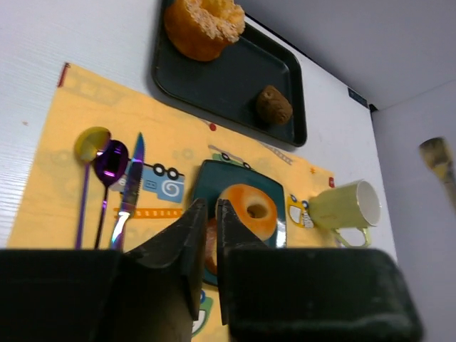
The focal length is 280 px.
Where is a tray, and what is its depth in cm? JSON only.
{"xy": [224, 85], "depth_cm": 51.0}
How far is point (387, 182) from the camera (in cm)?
83.3
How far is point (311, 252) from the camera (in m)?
0.042
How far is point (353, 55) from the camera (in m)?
0.732
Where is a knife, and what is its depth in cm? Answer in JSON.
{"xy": [135, 171], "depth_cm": 36.8}
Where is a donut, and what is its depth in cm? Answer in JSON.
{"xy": [200, 26], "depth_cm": 41.5}
